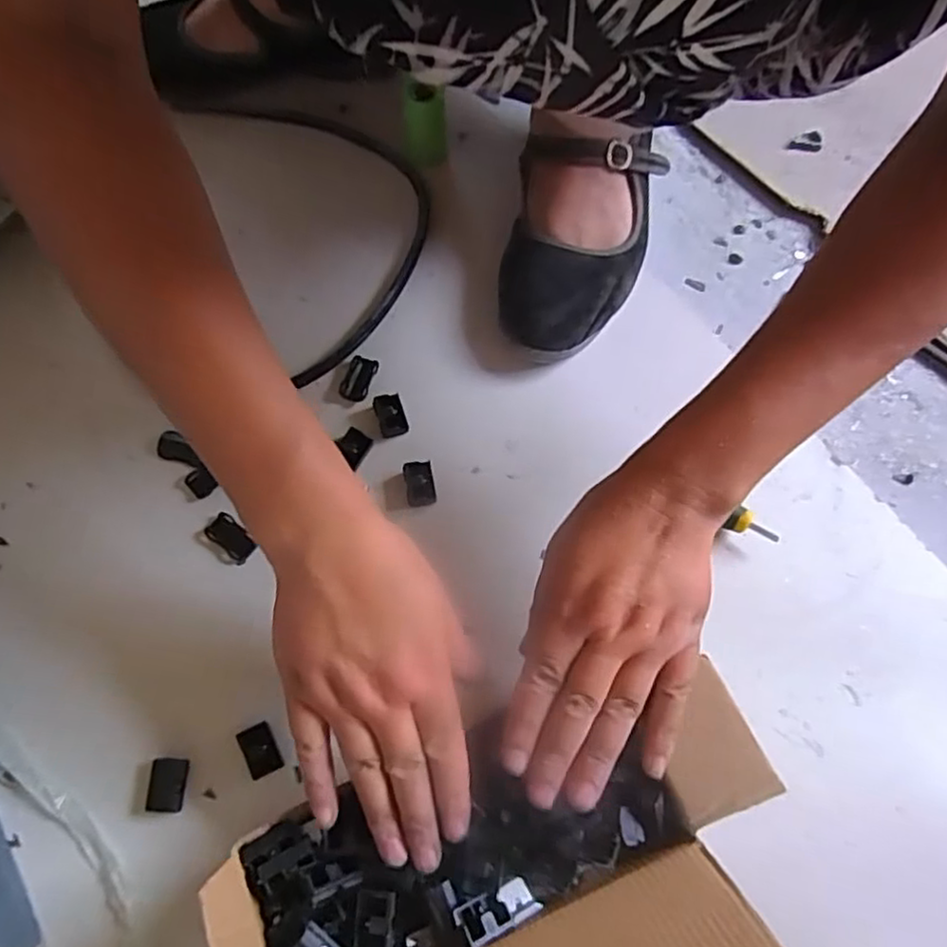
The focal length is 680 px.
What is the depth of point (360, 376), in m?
0.472
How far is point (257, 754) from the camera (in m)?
0.388
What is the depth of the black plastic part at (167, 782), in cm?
38.4
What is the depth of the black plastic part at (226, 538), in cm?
44.0
